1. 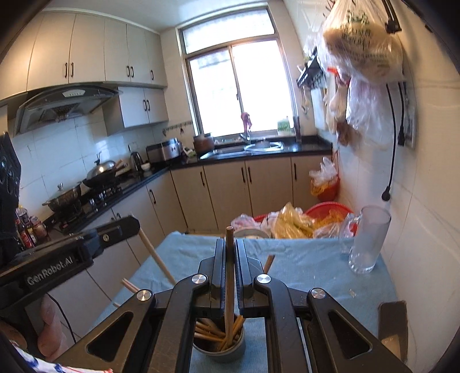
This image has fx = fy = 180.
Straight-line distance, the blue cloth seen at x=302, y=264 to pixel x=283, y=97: 1.78 metres.
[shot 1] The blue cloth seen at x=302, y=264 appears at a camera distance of 0.40 metres.
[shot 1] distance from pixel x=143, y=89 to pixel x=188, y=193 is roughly 1.25 metres
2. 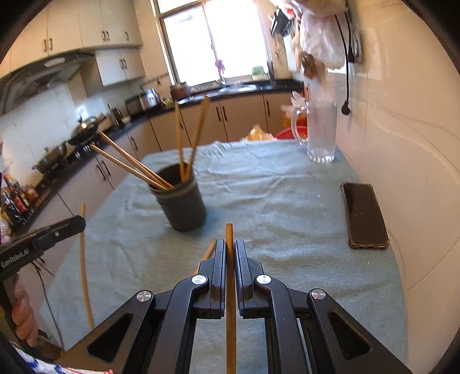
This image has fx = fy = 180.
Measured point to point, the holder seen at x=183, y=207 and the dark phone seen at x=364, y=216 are 0.32 metres apart.
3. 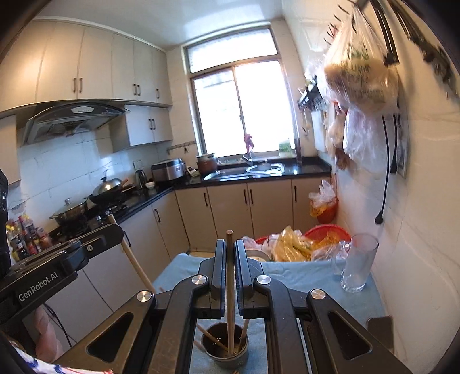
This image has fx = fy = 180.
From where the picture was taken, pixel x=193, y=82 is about 1.86 metres away.
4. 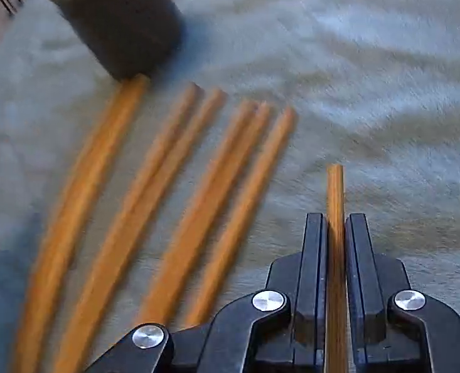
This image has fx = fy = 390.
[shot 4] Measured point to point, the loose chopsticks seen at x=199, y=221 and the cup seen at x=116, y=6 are 0.15 metres apart.
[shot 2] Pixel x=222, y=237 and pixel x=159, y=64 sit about 2.22 metres from each other.
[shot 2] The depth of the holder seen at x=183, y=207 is 0.28 metres.
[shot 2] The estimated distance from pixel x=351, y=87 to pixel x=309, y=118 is 0.30 metres.
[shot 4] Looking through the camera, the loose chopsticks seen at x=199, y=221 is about 0.20 metres away.
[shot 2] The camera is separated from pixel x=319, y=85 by 0.73 metres.
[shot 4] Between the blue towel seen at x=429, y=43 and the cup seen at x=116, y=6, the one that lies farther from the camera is the cup.
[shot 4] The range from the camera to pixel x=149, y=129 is 0.25 metres.
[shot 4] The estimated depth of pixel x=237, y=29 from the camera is 0.26 metres.
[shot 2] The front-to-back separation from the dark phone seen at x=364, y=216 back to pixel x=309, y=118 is 0.13 metres.
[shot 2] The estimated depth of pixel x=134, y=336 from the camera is 0.04 metres.
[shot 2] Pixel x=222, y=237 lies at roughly 0.29 metres from the camera.
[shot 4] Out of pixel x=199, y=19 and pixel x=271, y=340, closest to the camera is pixel x=271, y=340.
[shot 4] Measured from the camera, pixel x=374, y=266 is 0.09 metres away.
